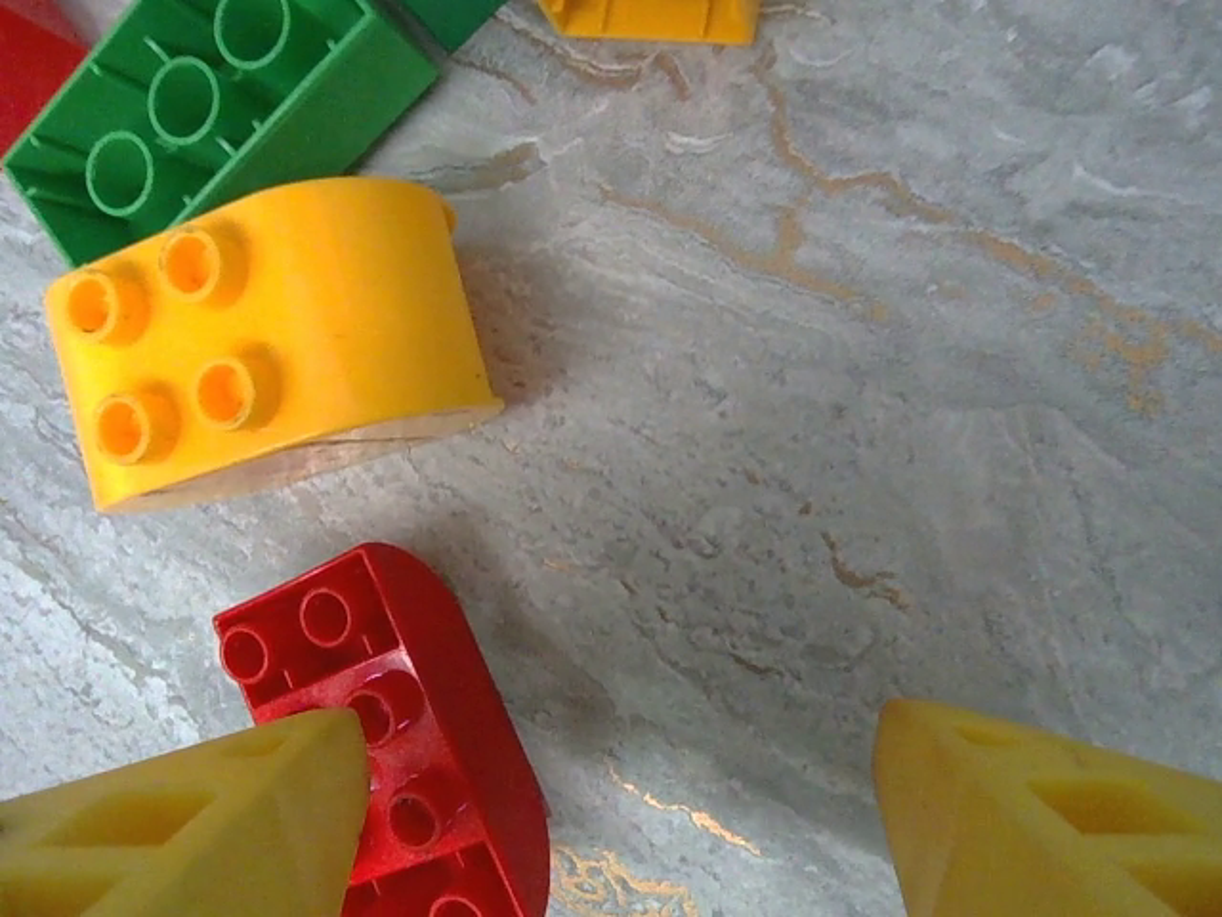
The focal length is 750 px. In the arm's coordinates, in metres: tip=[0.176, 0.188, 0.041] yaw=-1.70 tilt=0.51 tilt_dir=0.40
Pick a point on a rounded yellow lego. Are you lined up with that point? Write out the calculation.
Rounded yellow lego: pixel (289, 325)
Spot straight below the gripper: (667, 677)
Error right in the picture ≈ -0.037 m
Error up in the picture ≈ 0.052 m
Picture right, in the arm's axes = (cos(yaw), sin(yaw)) = (cos(-1.70), sin(-1.70)) = (-0.129, -0.992)
Picture up, in the arm's axes = (-sin(yaw), cos(yaw)) = (0.992, -0.129)
Move = error right × picture right + error up × picture up = -0.037 × (-0.129, -0.992) + 0.052 × (0.992, -0.129) = (0.056, 0.030) m
Goal = tip + move = (0.176, 0.188) + (0.056, 0.030) = (0.232, 0.218) m
Distance to move = √(0.056² + 0.030²) = 0.064 m
Lined up (within 0.02 m)? 0.064 ≥ 0.02, so no
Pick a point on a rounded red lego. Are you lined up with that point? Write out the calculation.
Rounded red lego: pixel (411, 709)
Spot straight below the gripper: (667, 677)
Error right in the picture ≈ -0.034 m
Error up in the picture ≈ -0.001 m
Picture right, in the arm's axes = (cos(yaw), sin(yaw)) = (cos(-1.70), sin(-1.70)) = (-0.129, -0.992)
Picture up, in the arm's axes = (-sin(yaw), cos(yaw)) = (0.992, -0.129)
Move = error right × picture right + error up × picture up = -0.034 × (-0.129, -0.992) + (-0.001) × (0.992, -0.129) = (0.003, 0.034) m
Goal = tip + move = (0.176, 0.188) + (0.003, 0.034) = (0.179, 0.222) m
Distance to move = √(0.003² + 0.034²) = 0.034 m
Lined up (within 0.02 m)? 0.034 ≥ 0.02, so no
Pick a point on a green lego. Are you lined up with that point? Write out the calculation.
Green lego: pixel (212, 106)
Spot straight below the gripper: (667, 677)
Error right in the picture ≈ -0.066 m
Error up in the picture ≈ 0.091 m
Picture right, in the arm's axes = (cos(yaw), sin(yaw)) = (cos(-1.70), sin(-1.70)) = (-0.129, -0.992)
Picture up, in the arm's axes = (-sin(yaw), cos(yaw)) = (0.992, -0.129)
Move = error right × picture right + error up × picture up = -0.066 × (-0.129, -0.992) + 0.091 × (0.992, -0.129) = (0.099, 0.054) m
Goal = tip + move = (0.176, 0.188) + (0.099, 0.054) = (0.275, 0.242) m
Distance to move = √(0.099² + 0.054²) = 0.113 m
Lined up (within 0.02 m)? 0.113 ≥ 0.02, so no
